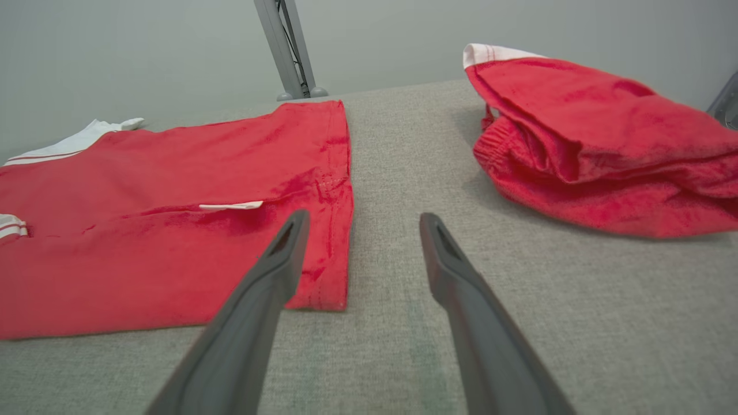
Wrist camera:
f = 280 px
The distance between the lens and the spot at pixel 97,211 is 0.221 m.
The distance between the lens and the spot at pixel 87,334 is 0.153 m.
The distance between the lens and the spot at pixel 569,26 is 0.535 m.
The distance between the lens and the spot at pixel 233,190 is 0.219 m.
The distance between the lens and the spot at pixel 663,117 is 0.140 m.
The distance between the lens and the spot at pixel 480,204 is 0.185 m.
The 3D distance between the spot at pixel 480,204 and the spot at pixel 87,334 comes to 0.249 m.
